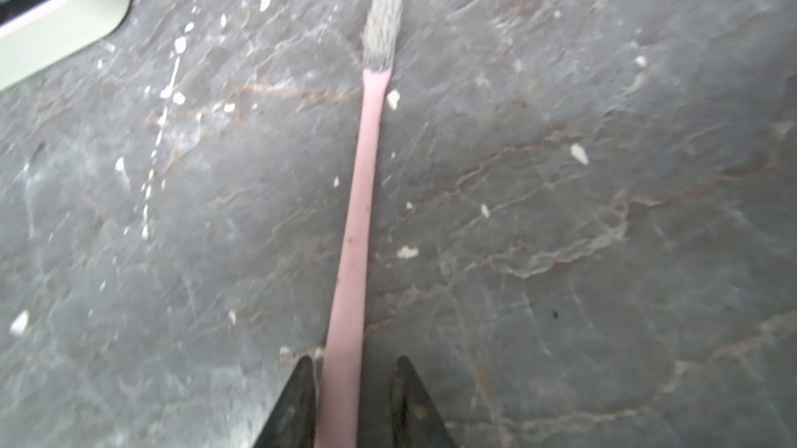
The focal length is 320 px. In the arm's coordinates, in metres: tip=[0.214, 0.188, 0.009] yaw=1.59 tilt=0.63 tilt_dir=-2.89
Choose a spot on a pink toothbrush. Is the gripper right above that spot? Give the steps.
Pink toothbrush: pixel (337, 411)
Spot straight below the gripper: (361, 366)
Gap right in the image ≈ -0.006 m
Gap up in the image ≈ -0.012 m
Image right, in the arm's axes = (cos(yaw), sin(yaw)) = (cos(1.59), sin(1.59)) = (-0.019, 1.000)
Image up, in the arm's axes = (-sin(yaw), cos(yaw)) = (-1.000, -0.019)
Move = gap right × image right + gap up × image up = -0.006 × (-0.019, 1.000) + (-0.012) × (-1.000, -0.019) = (0.012, -0.006) m
Goal = tip + move = (0.214, 0.188) + (0.012, -0.006) = (0.226, 0.182) m
Length of the move = √(0.012² + (-0.006)²) = 0.013 m
Lined up (within 0.02 m)? 0.013 < 0.02, so yes
